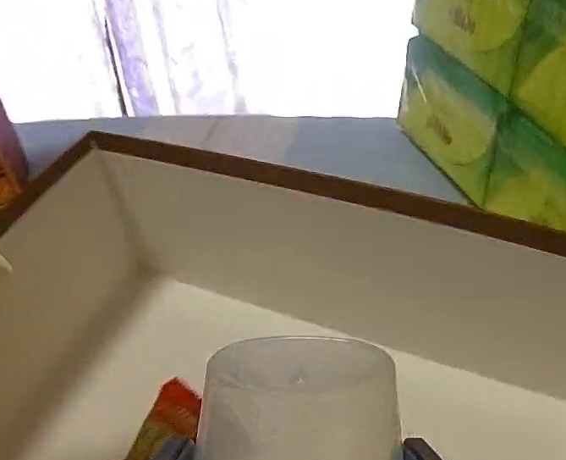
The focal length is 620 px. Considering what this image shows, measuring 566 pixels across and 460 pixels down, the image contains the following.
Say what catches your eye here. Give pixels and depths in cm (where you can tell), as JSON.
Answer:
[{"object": "red sachet", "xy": [167, 417], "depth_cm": 29.4}, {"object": "clear plastic cup", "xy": [298, 459]}]

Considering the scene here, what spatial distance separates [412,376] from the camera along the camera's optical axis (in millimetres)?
325

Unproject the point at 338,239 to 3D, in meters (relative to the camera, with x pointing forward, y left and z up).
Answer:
(0.304, -0.027, -0.004)

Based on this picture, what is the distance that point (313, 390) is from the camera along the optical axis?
0.124m

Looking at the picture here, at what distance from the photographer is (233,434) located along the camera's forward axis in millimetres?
119

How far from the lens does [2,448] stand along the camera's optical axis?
31.3cm

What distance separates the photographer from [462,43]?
0.387 metres

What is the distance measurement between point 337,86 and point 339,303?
3.336 ft

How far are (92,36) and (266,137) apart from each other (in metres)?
0.929

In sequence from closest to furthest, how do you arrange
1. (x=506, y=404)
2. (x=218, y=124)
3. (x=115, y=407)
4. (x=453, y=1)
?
(x=506, y=404) < (x=115, y=407) < (x=453, y=1) < (x=218, y=124)

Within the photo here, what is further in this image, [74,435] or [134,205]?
[134,205]

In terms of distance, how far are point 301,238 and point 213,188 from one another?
52 millimetres

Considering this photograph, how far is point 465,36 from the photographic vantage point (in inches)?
15.01

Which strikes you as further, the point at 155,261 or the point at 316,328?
the point at 155,261

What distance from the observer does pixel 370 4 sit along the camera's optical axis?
3.788ft

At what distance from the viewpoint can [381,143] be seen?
1.580 feet

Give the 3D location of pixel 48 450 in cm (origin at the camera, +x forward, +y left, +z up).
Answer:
(32.0, 13.1, -11.9)

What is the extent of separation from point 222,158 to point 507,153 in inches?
6.76
